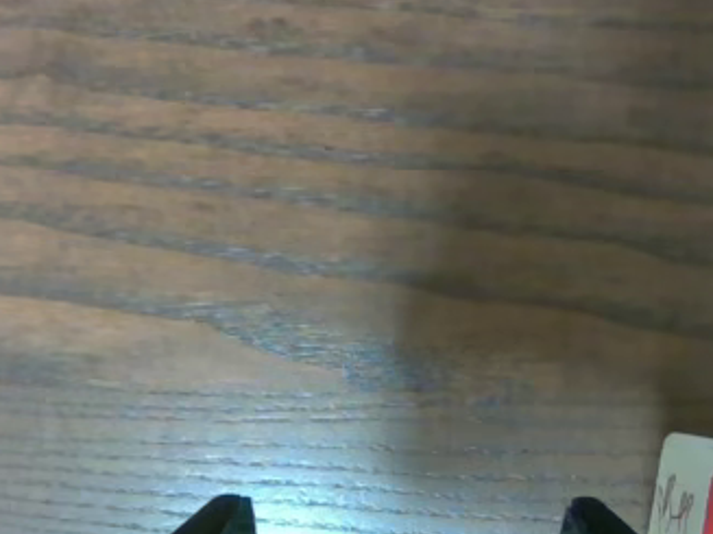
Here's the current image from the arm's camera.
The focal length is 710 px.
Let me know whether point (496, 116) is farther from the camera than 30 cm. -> no
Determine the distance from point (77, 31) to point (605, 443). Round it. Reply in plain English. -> distance from point (77, 31) to point (605, 443) is roughly 15 cm
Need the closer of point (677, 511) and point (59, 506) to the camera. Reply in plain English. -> Between point (677, 511) and point (59, 506), the one more in the foreground is point (677, 511).
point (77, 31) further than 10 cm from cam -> yes
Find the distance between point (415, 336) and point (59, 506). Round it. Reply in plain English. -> The Euclidean distance from point (415, 336) to point (59, 506) measures 9 cm.
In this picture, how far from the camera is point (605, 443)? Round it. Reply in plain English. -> The estimated depth of point (605, 443) from the camera is 14 cm.
